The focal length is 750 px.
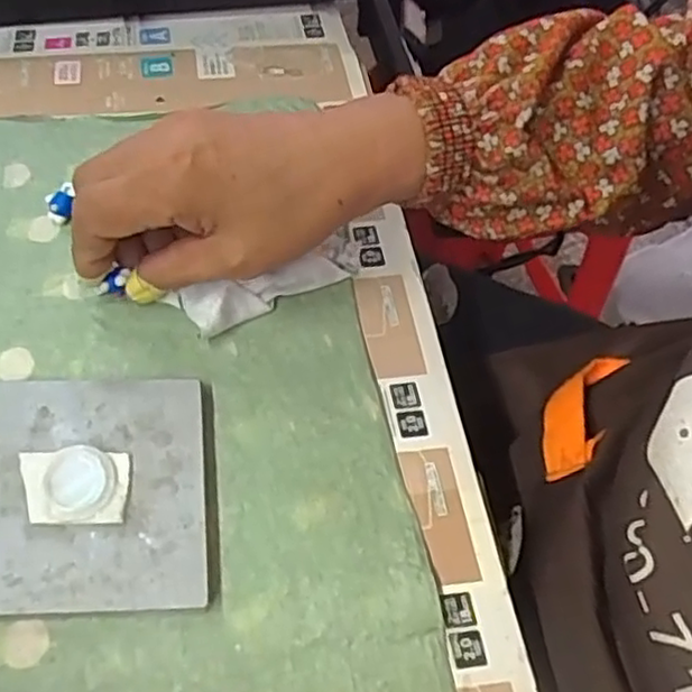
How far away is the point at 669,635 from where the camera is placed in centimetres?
27.9

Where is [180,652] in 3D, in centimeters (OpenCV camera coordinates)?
(-6.4, 11.7, 29.1)

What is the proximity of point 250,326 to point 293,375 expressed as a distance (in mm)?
33

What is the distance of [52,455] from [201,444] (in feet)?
0.205

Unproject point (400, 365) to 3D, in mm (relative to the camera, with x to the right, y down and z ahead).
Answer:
(26, 9, 370)

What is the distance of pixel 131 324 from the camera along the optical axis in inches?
14.09

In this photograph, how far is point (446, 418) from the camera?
0.358 metres

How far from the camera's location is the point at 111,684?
283 millimetres

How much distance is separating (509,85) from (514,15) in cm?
66.2

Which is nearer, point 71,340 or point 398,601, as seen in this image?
point 398,601

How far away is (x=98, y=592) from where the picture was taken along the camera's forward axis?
289mm

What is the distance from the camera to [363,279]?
1.283 feet

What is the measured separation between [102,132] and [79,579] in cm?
25.4

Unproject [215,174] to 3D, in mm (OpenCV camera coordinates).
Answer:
(-53, -70, 299)

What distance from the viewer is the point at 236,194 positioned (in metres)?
0.304

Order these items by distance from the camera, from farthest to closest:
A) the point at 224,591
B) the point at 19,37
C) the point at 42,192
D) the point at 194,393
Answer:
the point at 19,37 > the point at 42,192 > the point at 194,393 > the point at 224,591

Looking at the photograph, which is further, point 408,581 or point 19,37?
point 19,37

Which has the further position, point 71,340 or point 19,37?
point 19,37

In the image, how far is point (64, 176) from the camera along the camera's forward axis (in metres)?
0.392

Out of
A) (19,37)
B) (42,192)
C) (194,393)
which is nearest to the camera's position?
(194,393)

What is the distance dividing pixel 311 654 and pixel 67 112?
326 millimetres

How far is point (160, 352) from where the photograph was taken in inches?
13.95

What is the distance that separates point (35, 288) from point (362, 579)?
207 mm
